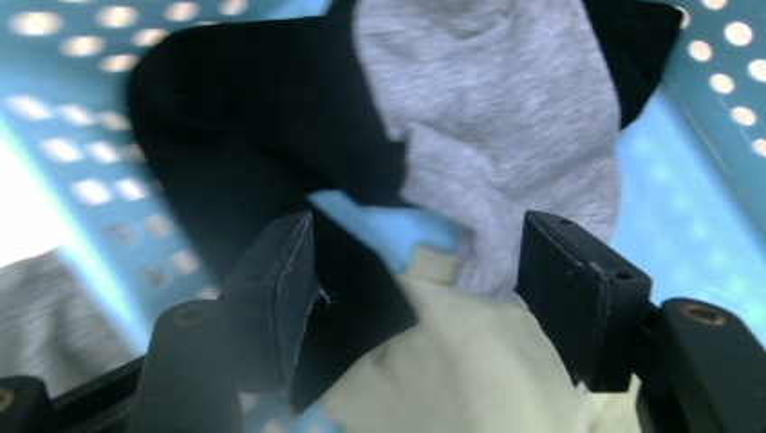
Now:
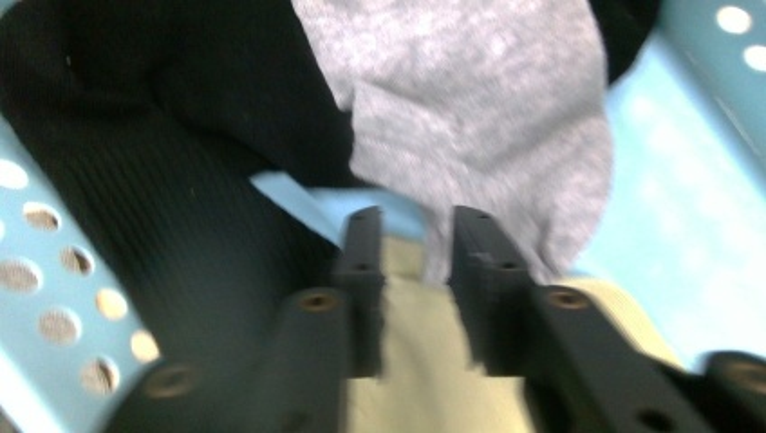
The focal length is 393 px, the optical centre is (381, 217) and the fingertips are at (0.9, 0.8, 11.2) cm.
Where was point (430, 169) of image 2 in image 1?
[470, 196]
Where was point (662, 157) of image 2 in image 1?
[660, 191]
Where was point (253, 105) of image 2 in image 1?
[317, 133]
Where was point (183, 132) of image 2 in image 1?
[255, 153]
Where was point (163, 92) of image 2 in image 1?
[240, 119]
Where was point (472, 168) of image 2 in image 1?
[504, 196]
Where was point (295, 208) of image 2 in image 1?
[346, 221]
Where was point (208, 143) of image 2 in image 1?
[276, 163]
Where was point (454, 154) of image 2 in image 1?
[491, 184]
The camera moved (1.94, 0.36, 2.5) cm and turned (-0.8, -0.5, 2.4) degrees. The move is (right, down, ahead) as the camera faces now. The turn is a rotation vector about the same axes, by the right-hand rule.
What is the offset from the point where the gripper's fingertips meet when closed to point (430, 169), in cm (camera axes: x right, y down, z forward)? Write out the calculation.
In image 1: (470, 196)
Lens distortion: small
With the camera's turn undone = (470, 196) rotated by (0.8, 0.5, -2.4) degrees = (473, 187)
Shift in x = 473 - 430 = 43 px
Pixels from centre = 473 - 381 = 92 px
Depth = (focal length · move right - pixels from centre · move ahead) / shift = (393 · 1.94 - 92 · 2.5) / 43 = (762.42 - 230) / 43 = 532.42 / 43 = 12.4 cm
Right of the camera = (x - centre x) · depth / focal length = (430 - 381) · 12.4 / 393 = 1.5 cm
Down from the camera = (y - centre y) · depth / focal length = (169 - 217) · 12.4 / 393 = -1.5 cm
From the fingertips = (right, down, depth) - fingertips = (1.5, -1.5, 12.4) - (0.9, 0.8, 11.2) = (0.6, -2.3, 1.2) cm
Between the fingers? no
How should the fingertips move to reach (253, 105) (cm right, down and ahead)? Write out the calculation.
In image 1: (317, 133)
Lens distortion: small
With the camera's turn undone = (317, 133) rotated by (0.8, 0.5, -2.4) degrees = (317, 130)
Shift in x = 317 - 253 = 64 px
Pixels from centre = 317 - 381 = -64 px
Depth = (focal length · move right - pixels from centre · move ahead) / shift = (393 · 1.94 - (-64) · 2.5) / 64 = (762.42 - (-160)) / 64 = 922.42 / 64 = 14.4 cm
Right of the camera = (x - centre x) · depth / focal length = (253 - 381) · 14.4 / 393 = -4.7 cm
Down from the camera = (y - centre y) · depth / focal length = (105 - 217) · 14.4 / 393 = -4.1 cm
From the fingertips = (right, down, depth) - fingertips = (-4.7, -4.1, 14.4) - (0.9, 0.8, 11.2) = (-5.6, -4.9, 3.2) cm
Between the fingers? no
